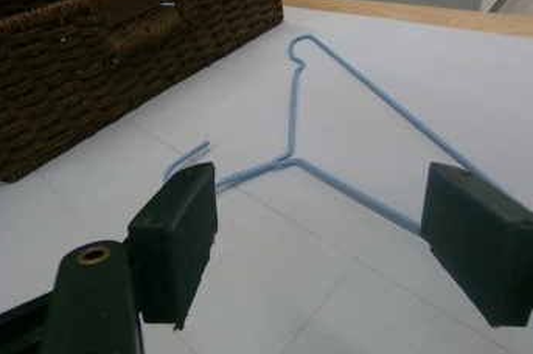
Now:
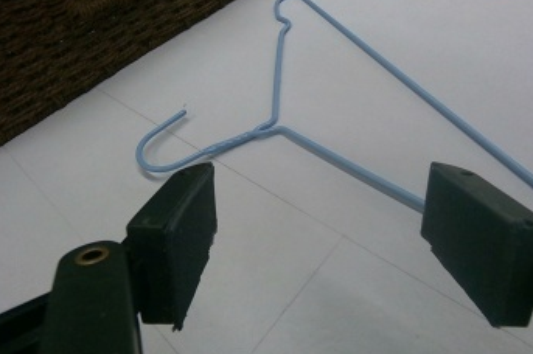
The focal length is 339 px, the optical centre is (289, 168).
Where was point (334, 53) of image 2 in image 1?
[345, 92]
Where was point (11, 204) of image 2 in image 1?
[45, 224]
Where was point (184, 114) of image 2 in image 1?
[207, 144]
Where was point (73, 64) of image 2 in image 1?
[105, 96]
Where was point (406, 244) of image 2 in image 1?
[414, 268]
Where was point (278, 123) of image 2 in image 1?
[294, 155]
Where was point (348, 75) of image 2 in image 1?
[358, 112]
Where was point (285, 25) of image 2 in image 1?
[299, 65]
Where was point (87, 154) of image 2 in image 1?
[116, 179]
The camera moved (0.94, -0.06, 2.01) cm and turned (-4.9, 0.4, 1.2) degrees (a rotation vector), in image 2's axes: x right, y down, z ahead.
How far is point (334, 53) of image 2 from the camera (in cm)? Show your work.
Match in image 1: (345, 92)
Lens distortion: small
With the camera's turn undone = (345, 92) rotated by (4.9, -0.4, -1.2) degrees = (342, 60)
Shift in x = 342 − 334 = 8 px, too small to triangulate
Depth ≈ 29.0 cm
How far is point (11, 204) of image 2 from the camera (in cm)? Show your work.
Match in image 1: (45, 224)
Lens distortion: small
With the camera's turn undone = (45, 224) rotated by (4.9, -0.4, -1.2) degrees = (45, 200)
Shift in x = 45 − 11 = 34 px
Pixels from centre = 45 − 289 = -244 px
Depth = (focal length × move right − pixels from centre × move ahead) / shift = (339 × 0.94 − (-244) × 2.01) / 34 = (318.66 − (-490.44)) / 34 = 809.1 / 34 = 23.8 cm
